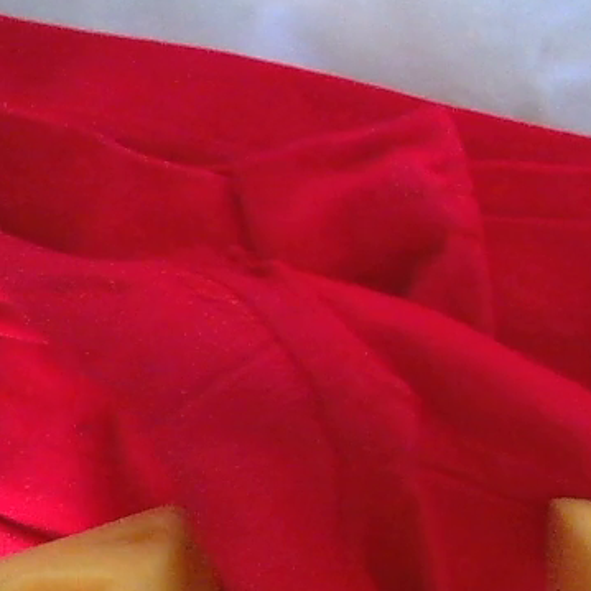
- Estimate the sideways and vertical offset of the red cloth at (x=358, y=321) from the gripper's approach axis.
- 4 millimetres left; 27 millimetres up
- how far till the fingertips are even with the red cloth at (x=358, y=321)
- 15 millimetres
